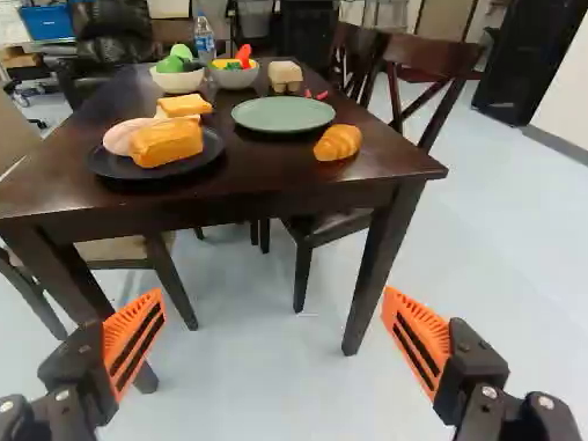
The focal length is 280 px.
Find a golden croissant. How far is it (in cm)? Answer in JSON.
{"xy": [339, 144], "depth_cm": 51.3}
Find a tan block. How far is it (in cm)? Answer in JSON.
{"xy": [285, 75], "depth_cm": 84.7}
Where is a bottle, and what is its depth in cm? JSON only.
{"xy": [205, 39], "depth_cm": 90.1}
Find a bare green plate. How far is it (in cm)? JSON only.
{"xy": [285, 112], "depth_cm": 71.2}
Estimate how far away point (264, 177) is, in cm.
47.6
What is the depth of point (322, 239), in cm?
88.7
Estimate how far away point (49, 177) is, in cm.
47.5
